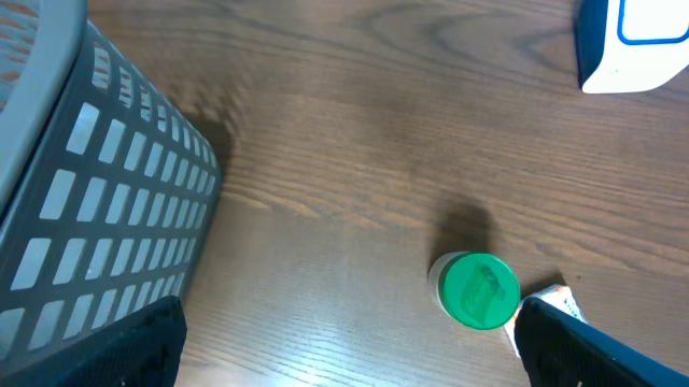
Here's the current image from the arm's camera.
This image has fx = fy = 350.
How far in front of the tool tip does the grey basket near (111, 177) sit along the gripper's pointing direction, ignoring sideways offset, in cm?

The grey basket is 12.0 centimeters ahead.

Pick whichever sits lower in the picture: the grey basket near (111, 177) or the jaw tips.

The jaw tips are lower in the picture.

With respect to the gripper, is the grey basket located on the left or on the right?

Going by the photo, left.

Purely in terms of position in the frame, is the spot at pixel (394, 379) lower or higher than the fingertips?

In the frame, the spot at pixel (394, 379) appears lower than the fingertips.

